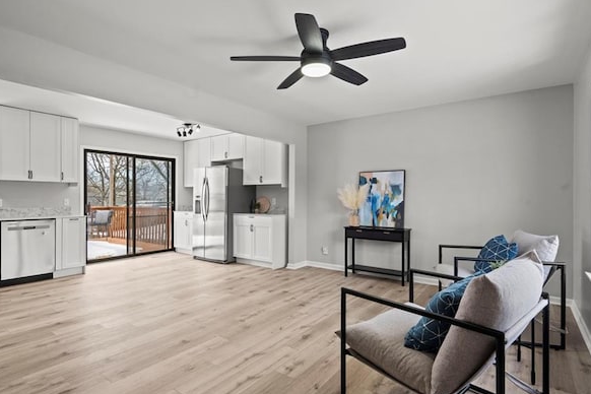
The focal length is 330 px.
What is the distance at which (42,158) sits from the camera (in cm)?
489

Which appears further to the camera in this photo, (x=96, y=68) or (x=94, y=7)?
(x=96, y=68)

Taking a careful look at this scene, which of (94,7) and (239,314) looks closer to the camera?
(94,7)

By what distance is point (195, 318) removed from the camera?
329 centimetres

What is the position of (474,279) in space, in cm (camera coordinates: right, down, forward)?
(74, 34, 140)

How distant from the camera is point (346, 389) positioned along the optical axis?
84.0 inches

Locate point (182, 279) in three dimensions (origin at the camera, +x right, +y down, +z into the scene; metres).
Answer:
(-1.67, 1.22, 4.83)

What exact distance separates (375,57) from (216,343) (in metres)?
2.86

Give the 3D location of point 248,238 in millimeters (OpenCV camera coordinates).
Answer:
(-851, 734, 5894)

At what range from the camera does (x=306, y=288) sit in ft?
14.4

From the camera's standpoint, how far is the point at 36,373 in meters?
2.26

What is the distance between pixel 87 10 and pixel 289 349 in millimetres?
2908

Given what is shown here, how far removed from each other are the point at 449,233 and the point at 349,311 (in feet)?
6.40

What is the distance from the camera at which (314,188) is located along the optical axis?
5789mm

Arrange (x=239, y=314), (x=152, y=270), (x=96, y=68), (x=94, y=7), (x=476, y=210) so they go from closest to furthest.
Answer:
(x=94, y=7), (x=96, y=68), (x=239, y=314), (x=476, y=210), (x=152, y=270)

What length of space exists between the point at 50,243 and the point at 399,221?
5.17 metres

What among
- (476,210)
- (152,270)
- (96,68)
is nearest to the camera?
(96,68)

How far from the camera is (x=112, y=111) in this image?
15.8 ft

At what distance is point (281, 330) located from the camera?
9.90 ft

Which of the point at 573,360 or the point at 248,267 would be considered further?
the point at 248,267

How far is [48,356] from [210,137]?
5.11 m

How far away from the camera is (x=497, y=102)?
4.19m

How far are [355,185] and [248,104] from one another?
212 cm
